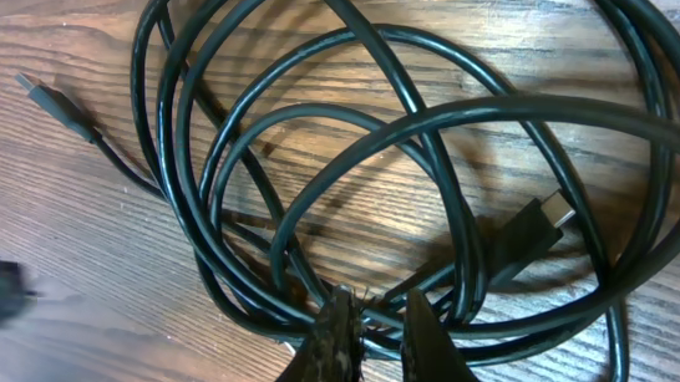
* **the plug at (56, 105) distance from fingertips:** 20.6 centimeters
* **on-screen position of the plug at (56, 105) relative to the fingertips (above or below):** above
